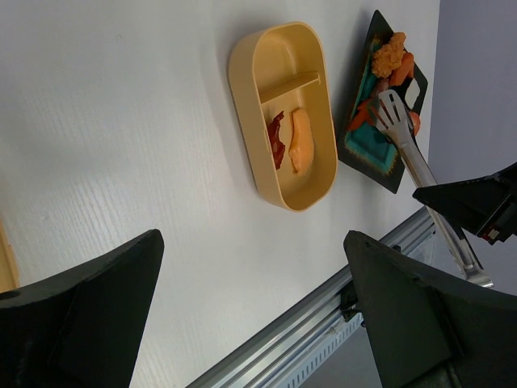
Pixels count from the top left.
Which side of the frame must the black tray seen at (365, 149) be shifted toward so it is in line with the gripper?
Left
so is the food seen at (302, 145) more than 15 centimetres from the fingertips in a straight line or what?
Yes
